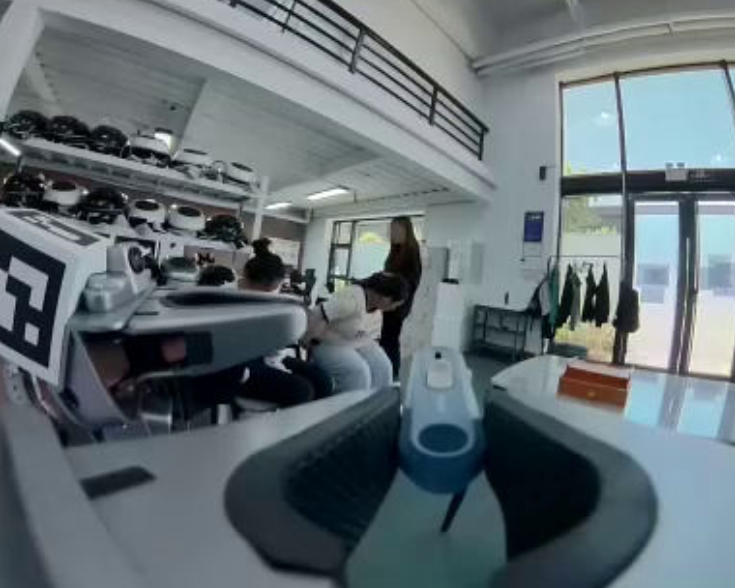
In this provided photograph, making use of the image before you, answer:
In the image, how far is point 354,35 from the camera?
2.49 m

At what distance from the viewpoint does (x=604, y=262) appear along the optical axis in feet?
9.12

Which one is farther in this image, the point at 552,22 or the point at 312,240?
the point at 312,240

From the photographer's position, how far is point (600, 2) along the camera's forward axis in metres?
2.09

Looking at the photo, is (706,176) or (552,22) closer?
(706,176)

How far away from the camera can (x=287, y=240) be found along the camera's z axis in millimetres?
6557

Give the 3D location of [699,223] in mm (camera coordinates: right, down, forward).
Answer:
(3860, -718, 1975)

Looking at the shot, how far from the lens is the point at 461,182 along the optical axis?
3476 mm

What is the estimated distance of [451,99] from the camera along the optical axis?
10.896 feet

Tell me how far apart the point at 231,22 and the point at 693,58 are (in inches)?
211.19

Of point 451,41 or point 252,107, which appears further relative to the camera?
point 451,41

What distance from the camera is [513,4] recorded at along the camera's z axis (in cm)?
292.4

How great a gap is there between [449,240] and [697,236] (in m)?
3.62

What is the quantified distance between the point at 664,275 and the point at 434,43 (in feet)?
14.71

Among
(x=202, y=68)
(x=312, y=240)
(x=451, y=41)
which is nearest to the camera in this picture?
(x=202, y=68)

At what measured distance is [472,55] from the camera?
3.54 m

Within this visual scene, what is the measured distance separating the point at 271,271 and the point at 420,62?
11.601ft

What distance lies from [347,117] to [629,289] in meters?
3.62

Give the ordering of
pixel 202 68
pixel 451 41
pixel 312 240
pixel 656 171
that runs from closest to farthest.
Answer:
1. pixel 202 68
2. pixel 656 171
3. pixel 451 41
4. pixel 312 240

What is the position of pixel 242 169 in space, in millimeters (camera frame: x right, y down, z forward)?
(-993, -915, 2137)

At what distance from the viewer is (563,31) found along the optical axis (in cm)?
267.0

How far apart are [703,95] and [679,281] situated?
2618 mm

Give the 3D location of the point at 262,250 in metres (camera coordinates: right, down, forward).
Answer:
(-0.503, -0.196, 1.401)
